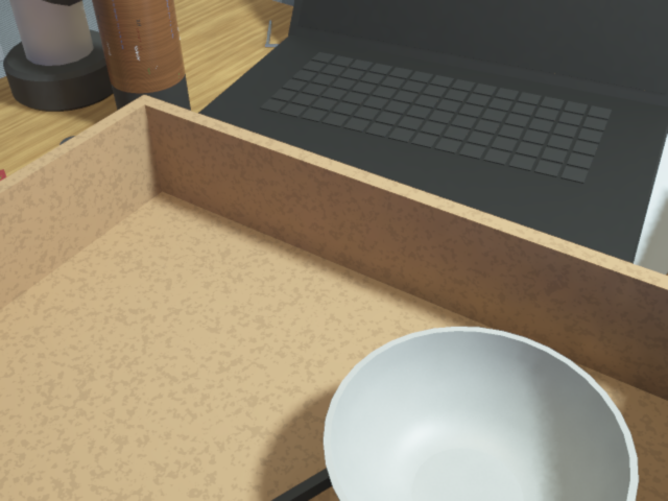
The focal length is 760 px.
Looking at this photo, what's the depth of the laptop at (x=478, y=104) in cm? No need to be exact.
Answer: Roughly 62 cm
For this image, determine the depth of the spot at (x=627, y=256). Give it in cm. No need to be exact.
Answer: Roughly 48 cm
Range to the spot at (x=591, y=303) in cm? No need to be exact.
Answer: Roughly 40 cm
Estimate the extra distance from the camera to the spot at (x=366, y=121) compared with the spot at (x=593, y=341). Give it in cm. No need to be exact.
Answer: Roughly 20 cm
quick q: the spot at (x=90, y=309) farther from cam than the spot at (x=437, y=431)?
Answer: Yes
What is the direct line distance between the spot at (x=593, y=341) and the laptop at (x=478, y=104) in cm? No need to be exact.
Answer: Roughly 27 cm
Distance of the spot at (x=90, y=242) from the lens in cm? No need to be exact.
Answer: Roughly 51 cm
